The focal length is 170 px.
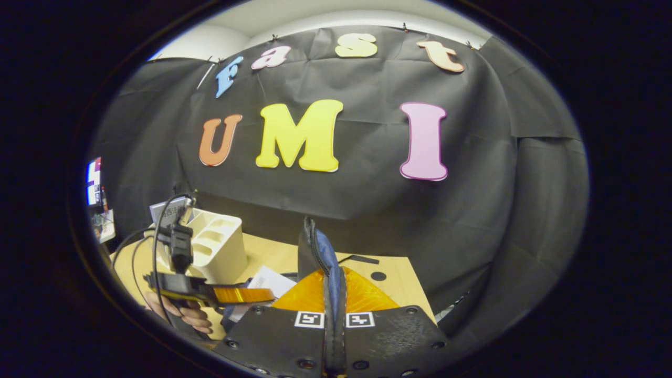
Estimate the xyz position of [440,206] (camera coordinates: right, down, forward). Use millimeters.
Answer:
(377, 2, 518)

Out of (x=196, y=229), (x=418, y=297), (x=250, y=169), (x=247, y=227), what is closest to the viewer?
(x=418, y=297)

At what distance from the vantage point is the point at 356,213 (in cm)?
60.4

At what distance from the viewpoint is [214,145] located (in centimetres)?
72.5

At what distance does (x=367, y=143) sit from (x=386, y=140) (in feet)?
0.211

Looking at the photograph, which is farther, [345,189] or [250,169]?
[250,169]

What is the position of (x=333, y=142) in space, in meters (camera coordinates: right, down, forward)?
(0.005, -0.252, 0.569)

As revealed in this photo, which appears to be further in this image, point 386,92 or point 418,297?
point 386,92

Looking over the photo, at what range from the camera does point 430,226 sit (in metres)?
0.555

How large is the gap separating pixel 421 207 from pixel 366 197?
196mm

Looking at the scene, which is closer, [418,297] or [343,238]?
[418,297]

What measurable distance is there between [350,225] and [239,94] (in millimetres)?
948

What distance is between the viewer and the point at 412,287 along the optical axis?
1.558ft

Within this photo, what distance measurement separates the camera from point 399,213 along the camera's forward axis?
570 mm

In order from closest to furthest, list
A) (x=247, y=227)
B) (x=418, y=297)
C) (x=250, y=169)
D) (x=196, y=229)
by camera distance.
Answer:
(x=418, y=297) → (x=196, y=229) → (x=250, y=169) → (x=247, y=227)

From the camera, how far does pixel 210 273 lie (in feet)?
1.019

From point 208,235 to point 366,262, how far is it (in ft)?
1.907

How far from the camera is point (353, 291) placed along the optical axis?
0.099 metres

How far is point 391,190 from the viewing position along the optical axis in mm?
544

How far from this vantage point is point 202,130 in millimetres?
721

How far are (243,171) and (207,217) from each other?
293 millimetres

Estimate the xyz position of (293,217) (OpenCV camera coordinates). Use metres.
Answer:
(-0.156, 0.055, 0.675)

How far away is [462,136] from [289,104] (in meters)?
0.676
